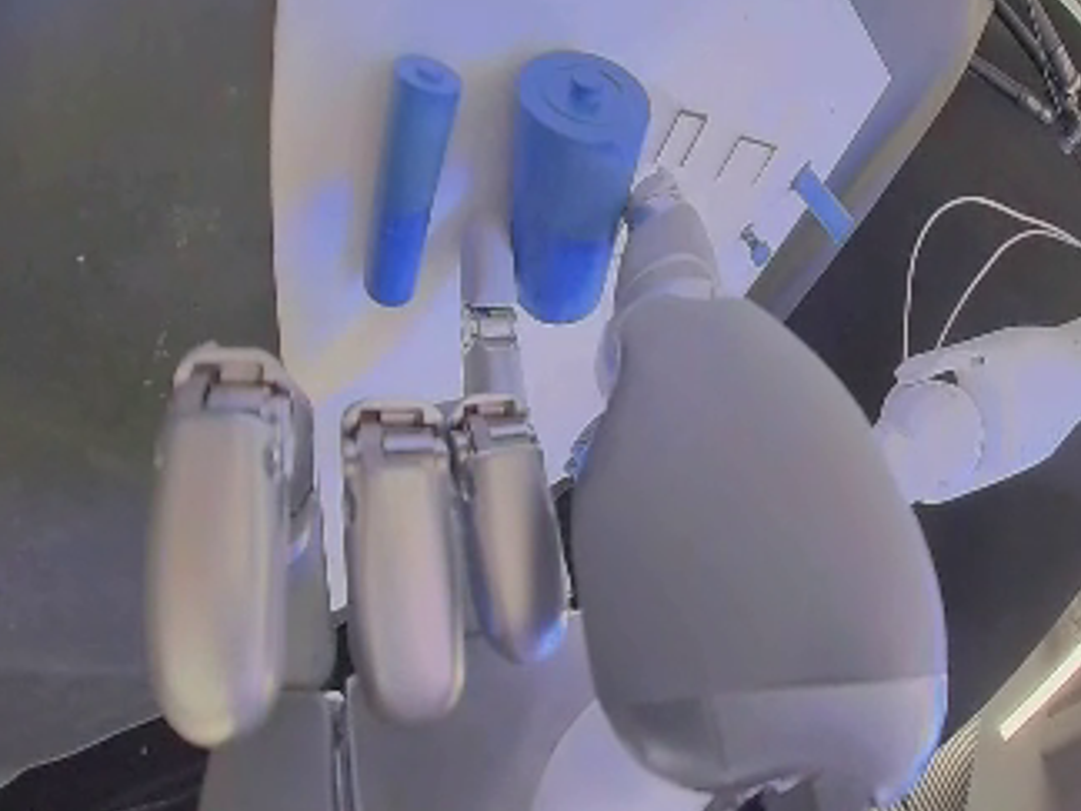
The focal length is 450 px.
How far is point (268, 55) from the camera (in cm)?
6.8
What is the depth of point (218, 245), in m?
0.084
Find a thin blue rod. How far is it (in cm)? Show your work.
Position in the image: (412, 175)
Endpoints: (393, 306), (430, 62)
Size in pixels = sqrt((430 - 393)^2 + (306 - 62)^2) = 247 px
True size ≈ 5.0 cm
Distance from the camera = focal length * true size / size in pixels = 450 * 5.0 / 247 = 9.1 cm
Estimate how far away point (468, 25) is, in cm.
8.8
